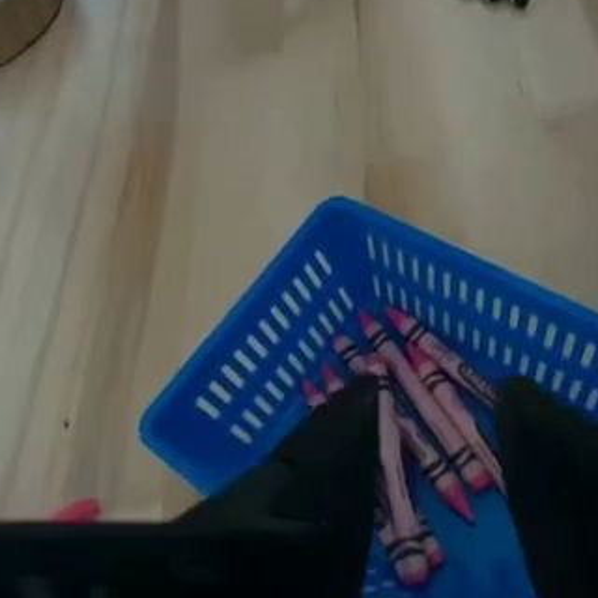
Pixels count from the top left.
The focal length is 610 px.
Would you say the slotted blue plastic basket @ column 357, row 262 is left or right of the gripper? Use a full sentence.
Answer: In this image, the slotted blue plastic basket @ column 357, row 262 sits on the gripper's left.
Robot, how far forward along the approach axis is the slotted blue plastic basket @ column 357, row 262 from your fingertips? Roughly is fine. Use a full sentence.
Answer: Moving straight along its axis, the tool tip reaches the level of the slotted blue plastic basket @ column 357, row 262 after 143 mm.
